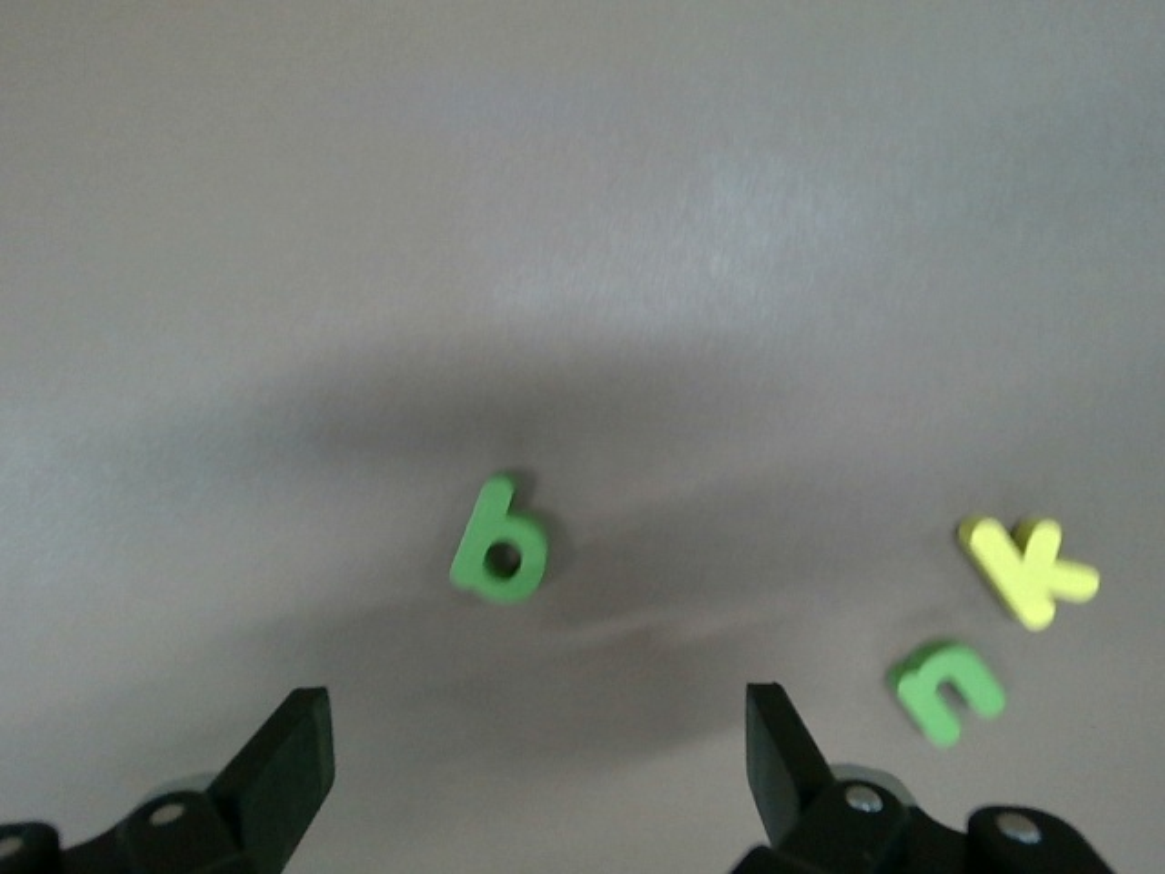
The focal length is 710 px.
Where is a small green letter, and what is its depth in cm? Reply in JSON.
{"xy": [499, 563], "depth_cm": 19.8}
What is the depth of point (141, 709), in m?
0.21
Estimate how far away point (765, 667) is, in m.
0.20
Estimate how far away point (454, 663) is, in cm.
20.2
